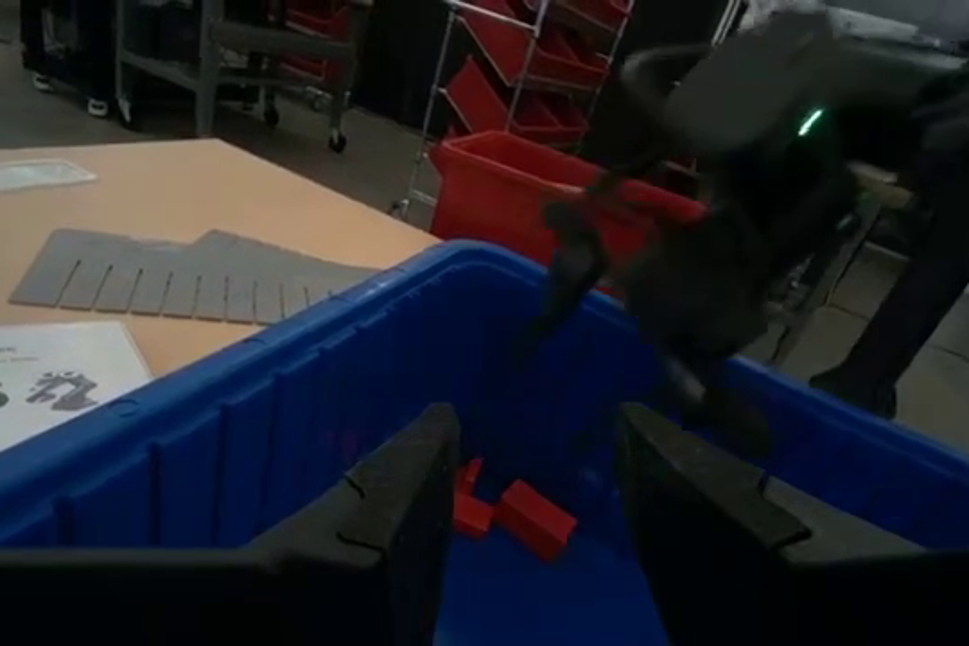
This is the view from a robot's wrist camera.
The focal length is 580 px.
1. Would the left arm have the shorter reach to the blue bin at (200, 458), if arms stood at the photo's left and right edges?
yes
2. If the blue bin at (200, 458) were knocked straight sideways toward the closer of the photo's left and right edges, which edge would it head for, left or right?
left
